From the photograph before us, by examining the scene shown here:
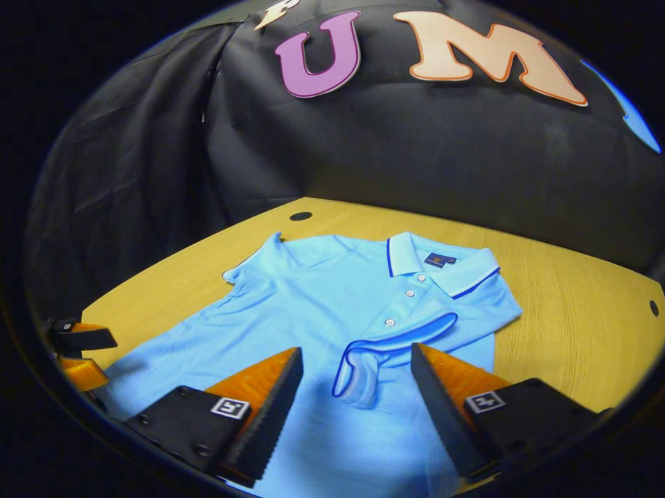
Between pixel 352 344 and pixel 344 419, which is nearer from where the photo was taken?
pixel 344 419

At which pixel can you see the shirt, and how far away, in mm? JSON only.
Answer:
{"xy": [301, 311], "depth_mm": 238}

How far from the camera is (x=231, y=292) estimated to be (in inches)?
10.90

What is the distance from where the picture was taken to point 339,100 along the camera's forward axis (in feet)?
1.302

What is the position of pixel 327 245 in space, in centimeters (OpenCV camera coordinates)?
(-0.8, -0.7, 36.7)

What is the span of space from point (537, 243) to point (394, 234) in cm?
30.1

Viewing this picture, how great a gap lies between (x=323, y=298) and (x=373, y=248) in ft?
0.440

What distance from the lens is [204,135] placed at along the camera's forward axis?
0.647 meters

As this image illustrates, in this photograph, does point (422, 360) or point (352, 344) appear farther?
point (352, 344)

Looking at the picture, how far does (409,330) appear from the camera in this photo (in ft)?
0.558

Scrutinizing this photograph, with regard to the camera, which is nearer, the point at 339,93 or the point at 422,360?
the point at 422,360

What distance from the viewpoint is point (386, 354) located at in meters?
0.158

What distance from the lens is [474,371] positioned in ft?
0.266

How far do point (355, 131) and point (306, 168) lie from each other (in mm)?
189

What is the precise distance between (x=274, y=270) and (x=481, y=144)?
432 mm

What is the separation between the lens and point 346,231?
43.1 centimetres

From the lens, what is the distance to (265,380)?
0.307 ft

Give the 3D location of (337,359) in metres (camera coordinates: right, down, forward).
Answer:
(0.002, 0.109, 0.172)

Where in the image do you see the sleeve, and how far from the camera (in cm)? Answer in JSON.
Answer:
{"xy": [374, 353], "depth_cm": 15.9}
